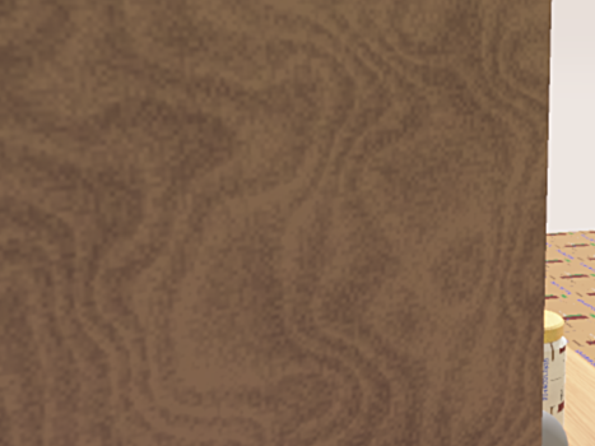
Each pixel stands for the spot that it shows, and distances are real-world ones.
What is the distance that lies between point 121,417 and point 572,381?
677 mm

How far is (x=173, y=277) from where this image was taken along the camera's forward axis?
27.4 centimetres

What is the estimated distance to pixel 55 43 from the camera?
0.809ft

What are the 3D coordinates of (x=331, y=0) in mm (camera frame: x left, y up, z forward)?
(-11, 74, 278)

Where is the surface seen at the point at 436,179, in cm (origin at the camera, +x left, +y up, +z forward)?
(-5.1, 1.6, 30.7)

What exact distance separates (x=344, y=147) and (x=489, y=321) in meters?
0.096

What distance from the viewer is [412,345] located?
317 millimetres

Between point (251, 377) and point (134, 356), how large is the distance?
42 millimetres

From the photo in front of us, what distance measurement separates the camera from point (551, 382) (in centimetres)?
71.8

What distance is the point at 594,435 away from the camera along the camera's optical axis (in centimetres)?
74.0

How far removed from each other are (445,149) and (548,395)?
476 mm

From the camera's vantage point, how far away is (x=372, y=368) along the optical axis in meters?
0.311

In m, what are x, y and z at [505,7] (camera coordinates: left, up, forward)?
(-0.077, 0.080, 0.306)

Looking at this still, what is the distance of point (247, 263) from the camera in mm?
284

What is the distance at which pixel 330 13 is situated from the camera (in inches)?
10.98

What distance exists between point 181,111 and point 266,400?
0.345 ft

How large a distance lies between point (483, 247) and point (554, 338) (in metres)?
0.429

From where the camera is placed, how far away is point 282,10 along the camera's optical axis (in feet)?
0.892
